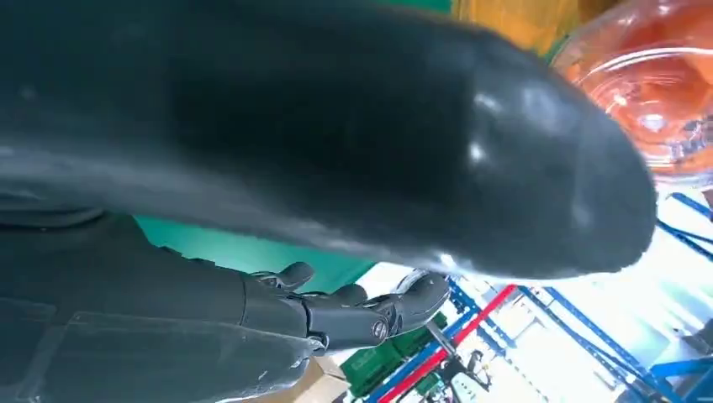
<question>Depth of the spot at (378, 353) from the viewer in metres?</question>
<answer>2.27 meters</answer>
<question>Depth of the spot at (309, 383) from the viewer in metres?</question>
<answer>0.72 meters</answer>
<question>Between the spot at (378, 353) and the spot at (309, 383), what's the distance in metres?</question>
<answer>1.67 meters</answer>
